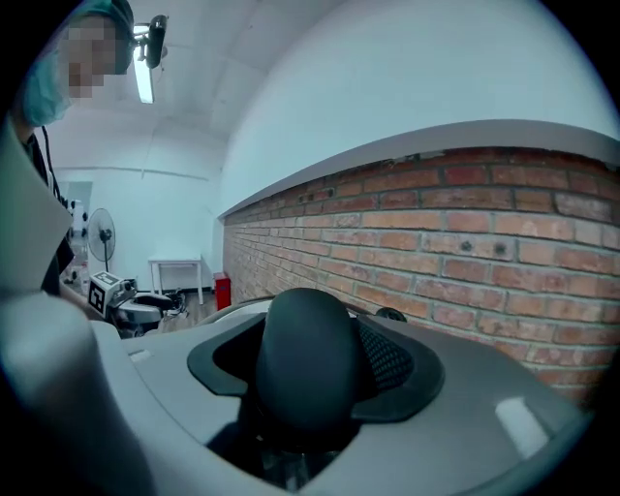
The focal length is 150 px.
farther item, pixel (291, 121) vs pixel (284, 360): Pixel (291, 121)
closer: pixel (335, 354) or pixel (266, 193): Pixel (335, 354)
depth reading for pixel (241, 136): 53.7 in
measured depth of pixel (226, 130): 83.6 in
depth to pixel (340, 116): 13.9 in
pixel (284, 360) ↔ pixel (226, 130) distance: 136.6 in
